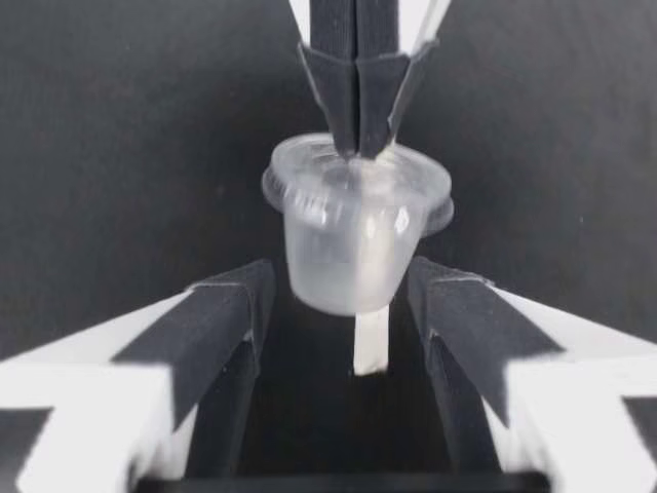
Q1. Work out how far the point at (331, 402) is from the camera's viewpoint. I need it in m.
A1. 0.168

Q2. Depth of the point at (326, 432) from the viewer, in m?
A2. 0.165

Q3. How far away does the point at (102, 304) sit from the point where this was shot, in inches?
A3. 6.8

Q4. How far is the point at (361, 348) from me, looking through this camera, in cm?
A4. 17.2

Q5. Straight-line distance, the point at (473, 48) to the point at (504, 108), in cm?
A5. 2.2

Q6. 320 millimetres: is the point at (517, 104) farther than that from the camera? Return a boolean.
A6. False

